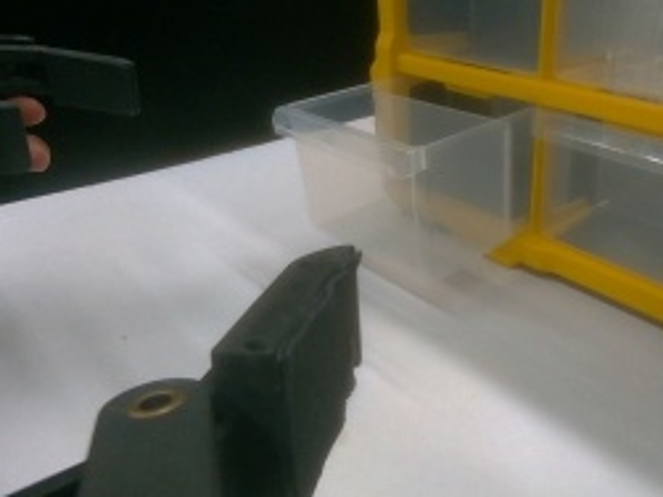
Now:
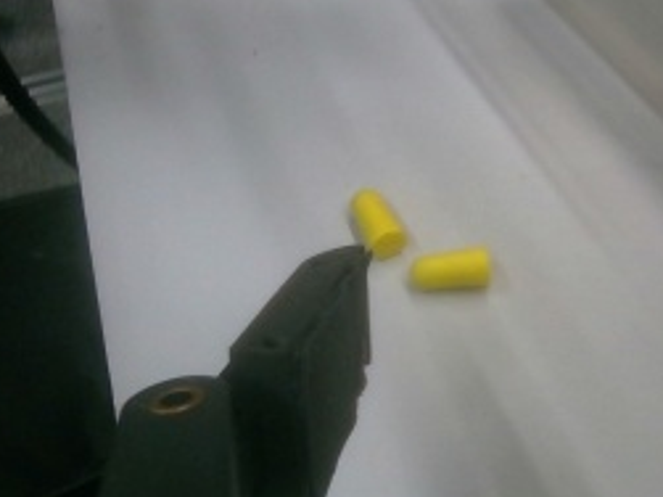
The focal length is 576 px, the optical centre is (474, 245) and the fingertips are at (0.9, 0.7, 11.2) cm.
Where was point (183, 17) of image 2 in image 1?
[57, 325]
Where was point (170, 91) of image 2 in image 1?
[52, 379]
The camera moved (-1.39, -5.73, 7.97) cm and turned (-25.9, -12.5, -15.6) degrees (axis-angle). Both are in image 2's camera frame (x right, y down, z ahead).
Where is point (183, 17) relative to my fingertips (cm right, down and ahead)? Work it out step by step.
Match in image 1: (57, 325)
Lens distortion: small
With the camera's turn undone = (57, 325) rotated by (25.9, 12.5, 15.6) degrees = (230, -30)
Shift in x = 230 - 183 = 47 px
Pixels from centre = 230 - 474 = -244 px
Depth = (focal length * move right - pixels from centre * move ahead) / shift = (576 * (-1.39) - (-244) * 7.97) / 47 = (-800.64 - (-1944.68)) / 47 = 1144.04 / 47 = 24.3 cm
Right of the camera = (x - centre x) * depth / focal length = (183 - 474) * 24.3 / 576 = -12.3 cm
Down from the camera = (y - centre y) * depth / focal length = (17 - 245) * 24.3 / 576 = -9.6 cm
Offset = (right, down, depth) - fingertips = (-12.3, -9.6, 24.3) - (0.9, 0.7, 11.2) = (-13.2, -10.3, 13.1) cm
Between the fingers? no
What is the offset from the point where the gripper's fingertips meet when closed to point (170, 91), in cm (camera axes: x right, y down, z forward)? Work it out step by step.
Match in image 1: (52, 379)
Lens distortion: small
With the camera's turn undone = (52, 379) rotated by (25.9, 12.5, 15.6) degrees = (225, 22)
Shift in y = 22 - 91 = -69 px
Pixels from centre = 22 - 245 = -223 px
Depth = (focal length * move down - pixels from centre * move ahead) / shift = (576 * (-5.73) - (-223) * 7.97) / (-69) = (-3300.48 - (-1777.31)) / (-69) = -1523.17 / (-69) = 22.1 cm
Right of the camera = (x - centre x) * depth / focal length = (170 - 474) * 22.1 / 576 = -11.7 cm
Down from the camera = (y - centre y) * depth / focal length = (91 - 245) * 22.1 / 576 = -5.9 cm
Offset = (right, down, depth) - fingertips = (-11.7, -5.9, 22.1) - (0.9, 0.7, 11.2) = (-12.6, -6.6, 10.9) cm
Between the fingers? no
